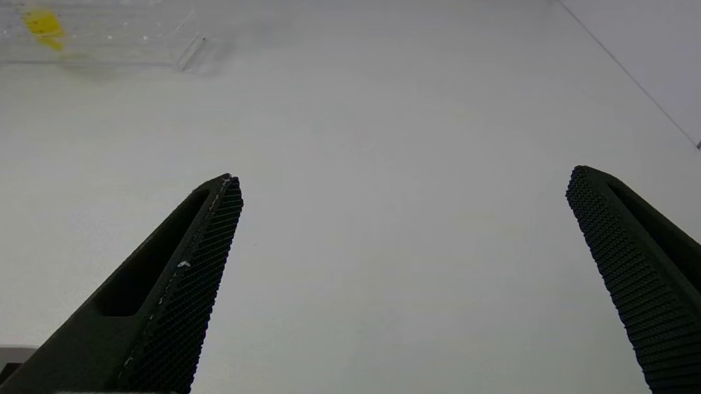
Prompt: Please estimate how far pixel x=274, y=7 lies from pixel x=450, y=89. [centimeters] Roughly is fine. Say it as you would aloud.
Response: thirty-three centimetres

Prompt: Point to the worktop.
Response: x=368, y=157

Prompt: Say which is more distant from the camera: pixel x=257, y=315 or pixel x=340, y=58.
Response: pixel x=340, y=58

